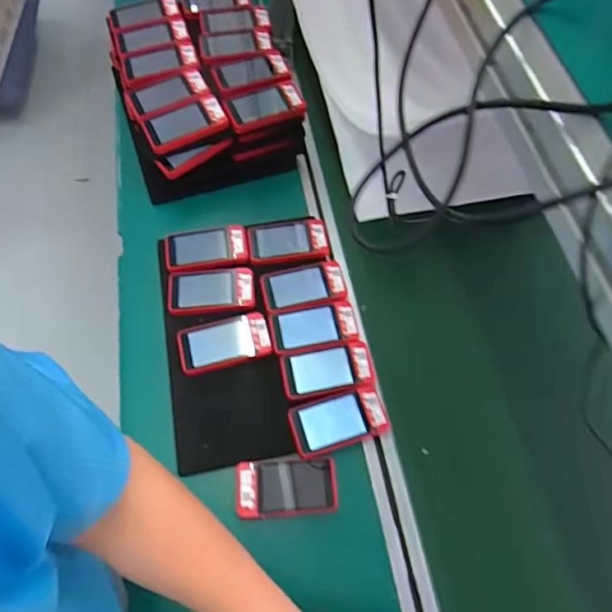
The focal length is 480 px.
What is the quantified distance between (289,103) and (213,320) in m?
0.366

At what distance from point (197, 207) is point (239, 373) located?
306 mm

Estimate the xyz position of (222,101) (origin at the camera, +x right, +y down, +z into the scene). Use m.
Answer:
(-0.128, -0.313, 0.724)

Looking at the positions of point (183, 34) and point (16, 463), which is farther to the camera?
point (183, 34)

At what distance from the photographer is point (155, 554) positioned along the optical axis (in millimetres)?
374

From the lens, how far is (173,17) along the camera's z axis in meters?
0.793

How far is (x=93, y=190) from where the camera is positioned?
1.831m

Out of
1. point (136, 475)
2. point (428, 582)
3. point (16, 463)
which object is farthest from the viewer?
point (428, 582)

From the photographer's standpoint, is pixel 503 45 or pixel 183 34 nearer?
pixel 503 45

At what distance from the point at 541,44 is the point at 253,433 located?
51.3 cm

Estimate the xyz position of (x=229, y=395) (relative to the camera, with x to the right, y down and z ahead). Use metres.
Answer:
(-0.101, 0.116, 0.636)

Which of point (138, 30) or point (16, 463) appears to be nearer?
point (16, 463)

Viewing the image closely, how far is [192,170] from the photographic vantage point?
29.82 inches

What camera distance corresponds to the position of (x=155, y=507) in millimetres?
374

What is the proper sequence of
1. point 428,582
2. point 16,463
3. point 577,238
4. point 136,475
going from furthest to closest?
point 428,582
point 136,475
point 16,463
point 577,238

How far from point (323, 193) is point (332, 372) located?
36.3cm

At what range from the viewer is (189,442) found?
624 mm

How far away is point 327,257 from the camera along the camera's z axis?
0.720 metres

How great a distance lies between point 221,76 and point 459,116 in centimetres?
60.5

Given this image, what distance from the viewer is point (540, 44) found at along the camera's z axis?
0.285 m

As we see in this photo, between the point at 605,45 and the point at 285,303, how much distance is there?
0.479 metres

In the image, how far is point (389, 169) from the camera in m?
0.590

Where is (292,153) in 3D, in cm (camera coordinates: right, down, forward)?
(-2.3, -25.9, 80.7)
